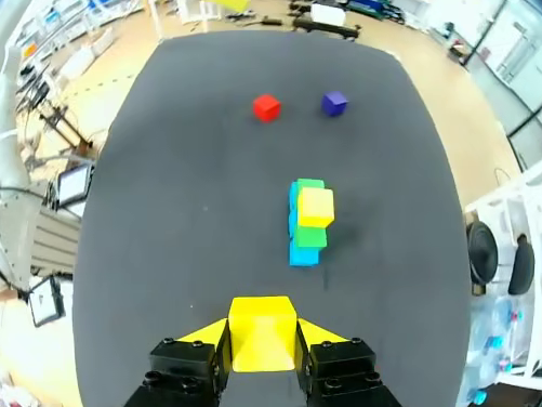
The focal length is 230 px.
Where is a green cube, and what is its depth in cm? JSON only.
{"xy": [308, 236], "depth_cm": 23.4}
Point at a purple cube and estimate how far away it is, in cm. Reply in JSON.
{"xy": [334, 101], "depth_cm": 32.3}
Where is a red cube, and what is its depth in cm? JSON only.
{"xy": [267, 106], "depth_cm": 31.1}
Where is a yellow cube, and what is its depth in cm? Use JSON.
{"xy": [315, 200], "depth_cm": 21.2}
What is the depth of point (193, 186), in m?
0.304
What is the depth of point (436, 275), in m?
0.292
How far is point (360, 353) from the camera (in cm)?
6.6
